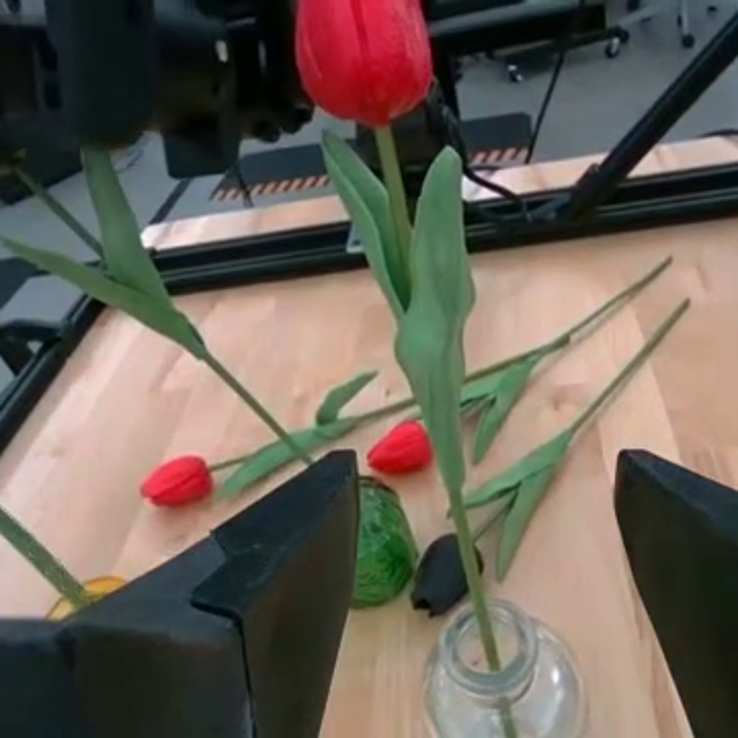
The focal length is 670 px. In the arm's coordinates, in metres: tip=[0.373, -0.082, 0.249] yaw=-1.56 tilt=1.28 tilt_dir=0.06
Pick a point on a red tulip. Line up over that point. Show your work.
Red tulip: pixel (363, 56)
Spot straight below the gripper: below the picture
Gap right in the picture: about -0.017 m
Gap up in the picture: about 0.098 m
Picture right, in the arm's axes = (cos(yaw), sin(yaw)) = (cos(-1.56), sin(-1.56)) = (0.011, -1.000)
Picture up, in the arm's axes = (-sin(yaw), cos(yaw)) = (1.000, 0.011)
Move = gap right * picture right + gap up * picture up = -0.017 * (0.011, -1.000) + 0.098 * (1.000, 0.011) = (0.098, 0.018) m
Goal = tip + move = (0.373, -0.082) + (0.098, 0.018) = (0.471, -0.064) m
Distance to move = sqrt(0.098^2 + 0.018^2) = 0.100 m
Already lined up (within 0.02 m)? 0.100 >= 0.02, so no
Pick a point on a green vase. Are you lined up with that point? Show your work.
Green vase: pixel (384, 548)
Spot straight below the gripper: below the picture
Gap right in the picture: about -0.069 m
Gap up in the picture: about 0.159 m
Picture right, in the arm's axes = (cos(yaw), sin(yaw)) = (cos(-1.56), sin(-1.56)) = (0.011, -1.000)
Picture up, in the arm's axes = (-sin(yaw), cos(yaw)) = (1.000, 0.011)
Move = gap right * picture right + gap up * picture up = -0.069 * (0.011, -1.000) + 0.159 * (1.000, 0.011) = (0.158, 0.071) m
Goal = tip + move = (0.373, -0.082) + (0.158, 0.071) = (0.531, -0.011) m
Distance to move = sqrt(0.158^2 + 0.071^2) = 0.173 m
Lined up (within 0.02 m)? 0.173 >= 0.02, so no
